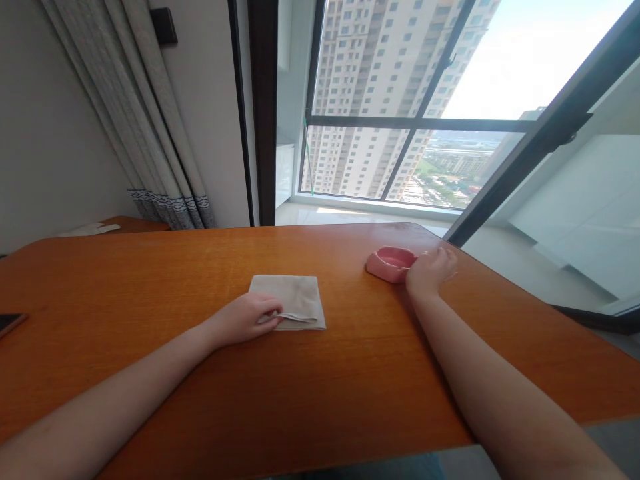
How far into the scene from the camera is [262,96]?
74.8cm

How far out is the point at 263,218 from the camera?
1144 mm

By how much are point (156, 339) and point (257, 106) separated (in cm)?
102.7

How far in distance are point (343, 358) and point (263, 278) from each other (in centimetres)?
22.0

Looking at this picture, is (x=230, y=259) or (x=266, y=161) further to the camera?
(x=266, y=161)

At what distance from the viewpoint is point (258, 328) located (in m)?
0.30

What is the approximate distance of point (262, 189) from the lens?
1.02 m

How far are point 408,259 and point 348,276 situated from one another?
13.8 centimetres

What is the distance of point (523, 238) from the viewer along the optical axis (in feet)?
7.64

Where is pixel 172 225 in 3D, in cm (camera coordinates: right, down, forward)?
(-78.3, -10.1, 97.8)

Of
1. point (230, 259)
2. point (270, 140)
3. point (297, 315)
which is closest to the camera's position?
point (297, 315)

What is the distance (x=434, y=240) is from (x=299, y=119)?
196.8 cm

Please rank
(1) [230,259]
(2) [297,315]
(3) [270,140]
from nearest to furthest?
(2) [297,315] → (1) [230,259] → (3) [270,140]

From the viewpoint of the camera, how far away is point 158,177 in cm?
76.8

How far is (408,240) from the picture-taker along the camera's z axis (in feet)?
2.13

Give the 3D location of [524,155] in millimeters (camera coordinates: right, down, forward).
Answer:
(682, -381, 823)

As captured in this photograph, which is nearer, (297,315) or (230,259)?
(297,315)

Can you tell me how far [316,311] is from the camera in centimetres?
34.9

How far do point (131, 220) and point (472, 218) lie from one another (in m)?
1.76

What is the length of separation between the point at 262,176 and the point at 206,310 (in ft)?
2.81

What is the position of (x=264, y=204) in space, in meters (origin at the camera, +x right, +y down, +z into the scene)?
(-0.306, -0.255, 1.081)

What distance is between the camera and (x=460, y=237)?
3.631 feet

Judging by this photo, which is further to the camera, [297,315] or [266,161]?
[266,161]
